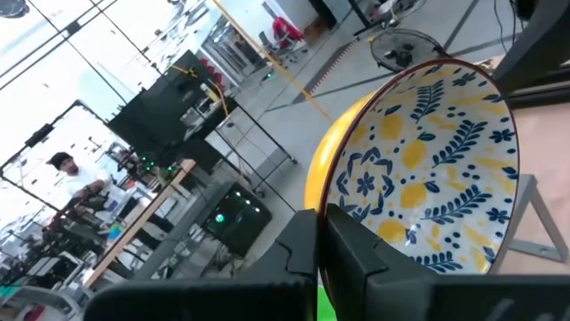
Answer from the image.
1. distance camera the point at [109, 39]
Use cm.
337.2 cm from the camera.
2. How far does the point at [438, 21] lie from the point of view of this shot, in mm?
I'd estimate 3092 mm.
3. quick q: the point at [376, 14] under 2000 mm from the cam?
No
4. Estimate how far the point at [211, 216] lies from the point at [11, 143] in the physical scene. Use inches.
~87.0 in
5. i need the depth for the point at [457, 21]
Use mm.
Estimated at 2819 mm.
